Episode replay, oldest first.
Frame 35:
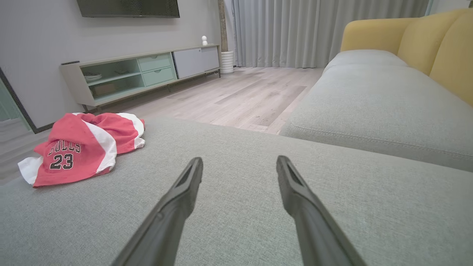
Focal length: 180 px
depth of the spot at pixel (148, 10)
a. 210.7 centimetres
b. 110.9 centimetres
a
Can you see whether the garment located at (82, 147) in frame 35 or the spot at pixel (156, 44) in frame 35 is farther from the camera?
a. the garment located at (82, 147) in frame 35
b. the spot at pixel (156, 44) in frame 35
b
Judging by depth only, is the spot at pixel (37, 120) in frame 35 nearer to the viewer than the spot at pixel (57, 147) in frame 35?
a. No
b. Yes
a
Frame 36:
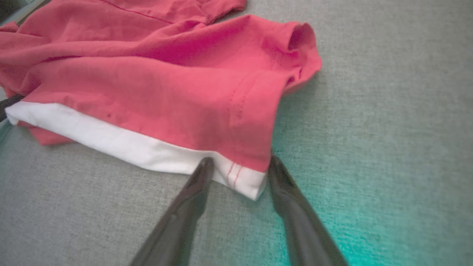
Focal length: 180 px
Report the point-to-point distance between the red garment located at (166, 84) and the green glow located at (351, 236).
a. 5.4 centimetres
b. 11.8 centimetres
b
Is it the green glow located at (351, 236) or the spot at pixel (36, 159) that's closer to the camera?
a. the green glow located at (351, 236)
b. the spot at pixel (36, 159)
a
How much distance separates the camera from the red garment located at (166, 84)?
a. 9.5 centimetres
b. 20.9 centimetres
a
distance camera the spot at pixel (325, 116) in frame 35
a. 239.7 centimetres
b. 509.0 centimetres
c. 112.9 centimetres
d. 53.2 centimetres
d
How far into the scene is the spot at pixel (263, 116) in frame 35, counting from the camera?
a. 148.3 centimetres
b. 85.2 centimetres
a
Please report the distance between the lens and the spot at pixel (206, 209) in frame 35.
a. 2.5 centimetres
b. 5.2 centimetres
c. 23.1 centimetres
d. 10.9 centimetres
c
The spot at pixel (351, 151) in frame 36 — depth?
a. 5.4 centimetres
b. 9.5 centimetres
b
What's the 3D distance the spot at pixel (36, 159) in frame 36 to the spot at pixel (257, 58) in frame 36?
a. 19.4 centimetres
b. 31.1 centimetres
a
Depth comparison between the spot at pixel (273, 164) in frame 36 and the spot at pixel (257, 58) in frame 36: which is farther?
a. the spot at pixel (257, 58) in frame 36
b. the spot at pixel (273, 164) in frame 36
a
